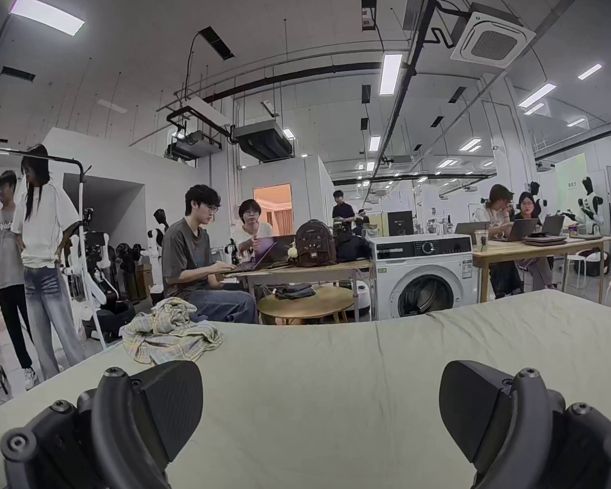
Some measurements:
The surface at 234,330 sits 86 centimetres from the camera.
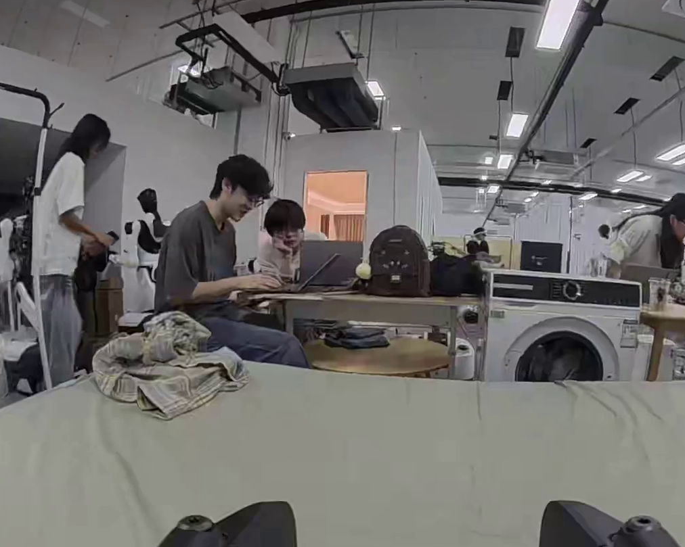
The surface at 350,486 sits 45 centimetres from the camera.
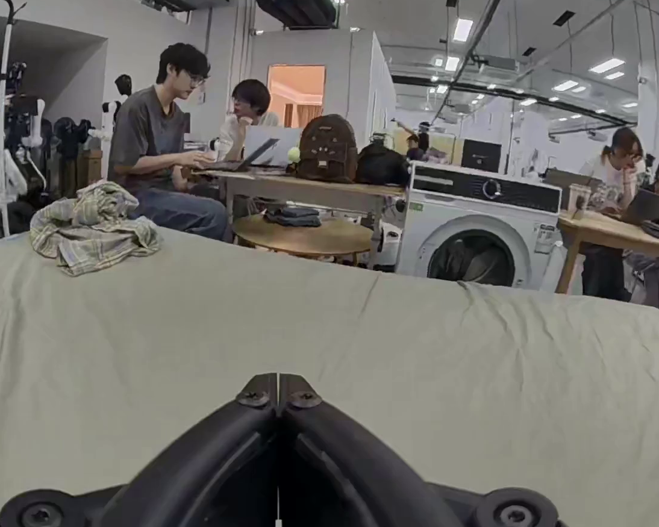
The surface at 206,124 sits 547 centimetres from the camera.
